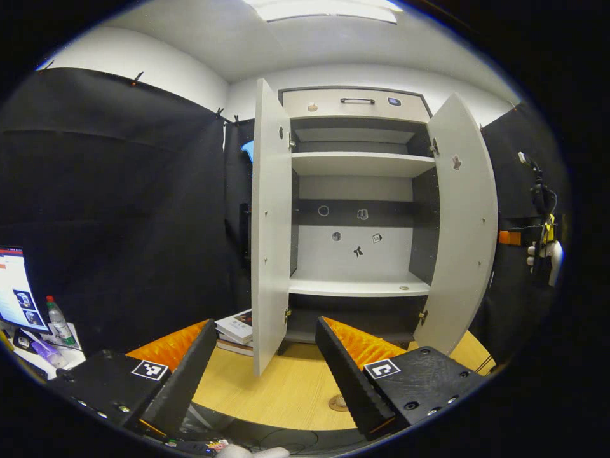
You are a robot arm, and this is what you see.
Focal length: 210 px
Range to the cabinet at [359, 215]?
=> Roughly 0.805 metres.
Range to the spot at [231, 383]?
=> Roughly 0.464 metres.
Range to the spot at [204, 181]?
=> Roughly 0.978 metres.
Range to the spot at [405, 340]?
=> Roughly 0.536 metres.
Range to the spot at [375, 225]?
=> Roughly 0.802 metres.
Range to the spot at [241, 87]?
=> Roughly 1.425 metres.
